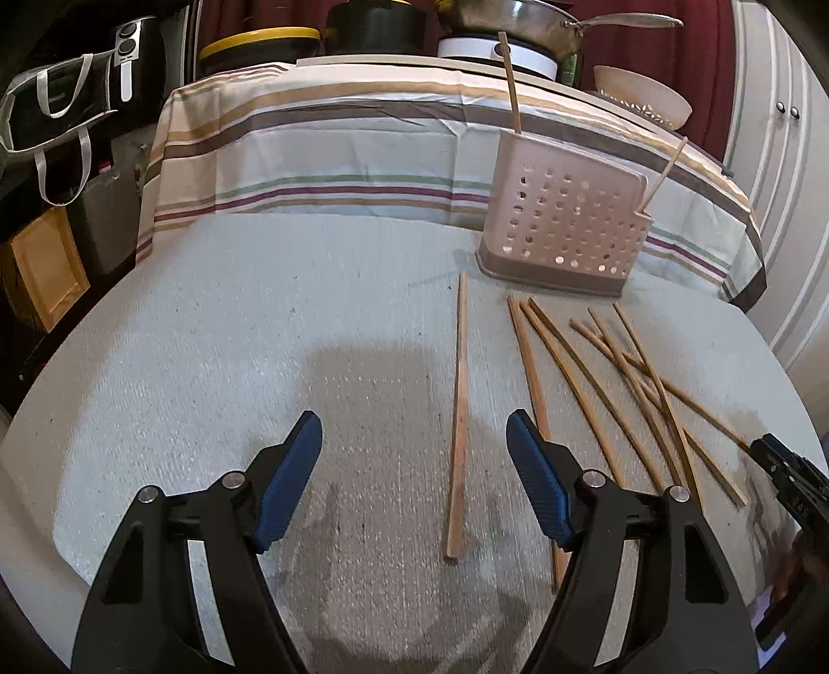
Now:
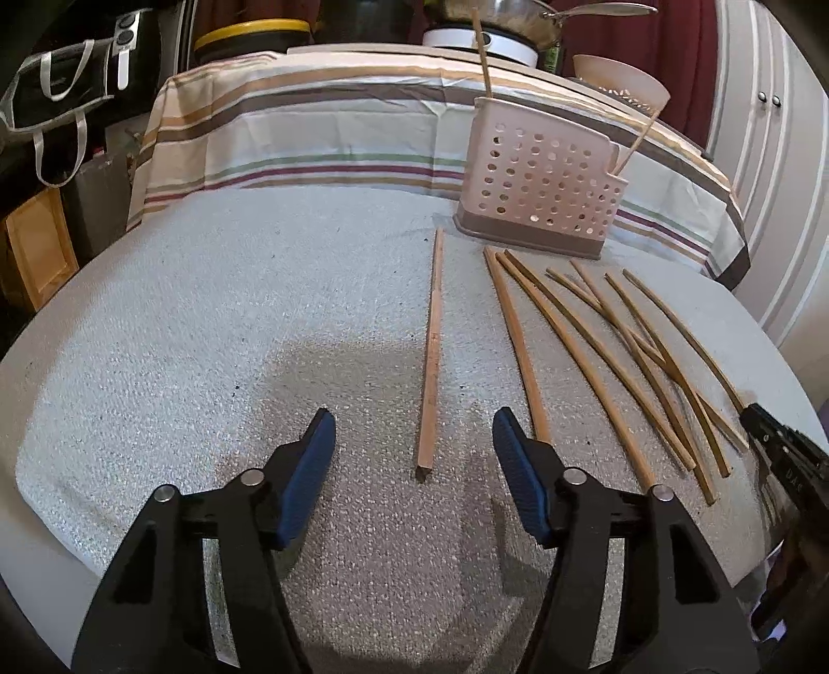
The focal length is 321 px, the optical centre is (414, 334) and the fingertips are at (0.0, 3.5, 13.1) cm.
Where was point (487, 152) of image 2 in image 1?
[514, 193]
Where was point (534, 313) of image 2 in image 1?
[557, 377]
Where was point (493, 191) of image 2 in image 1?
[518, 233]
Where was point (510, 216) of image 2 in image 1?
[535, 258]
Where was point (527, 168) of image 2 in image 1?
[555, 209]
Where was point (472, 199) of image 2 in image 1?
[497, 240]
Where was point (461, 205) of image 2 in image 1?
[484, 242]
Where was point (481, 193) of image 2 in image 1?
[506, 235]
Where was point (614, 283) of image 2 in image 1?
[634, 334]
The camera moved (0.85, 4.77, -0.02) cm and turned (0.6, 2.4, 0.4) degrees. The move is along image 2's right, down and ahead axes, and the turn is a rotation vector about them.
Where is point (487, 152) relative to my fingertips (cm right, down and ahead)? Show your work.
Match in image 1: (514, 193)
Lens distortion: too large to triangulate
Estimated depth ~ 26.1 cm
Right of the camera ~ 6.9 cm
Down from the camera ~ -17.2 cm
Offset = (right, down, depth) - fingertips = (6.9, -17.2, 26.1) - (0.0, 3.5, 13.1) = (6.9, -20.7, 13.0) cm
If I closed now, would that point be between the fingertips? no
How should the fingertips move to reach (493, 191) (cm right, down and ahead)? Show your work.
Match in image 1: (518, 233)
Lens distortion: too large to triangulate
Estimated depth ~ 28.6 cm
Right of the camera ~ 7.8 cm
Down from the camera ~ -14.1 cm
Offset = (right, down, depth) - fingertips = (7.8, -14.1, 28.6) - (0.0, 3.5, 13.1) = (7.8, -17.6, 15.5) cm
If I closed now, would that point be between the fingertips? no
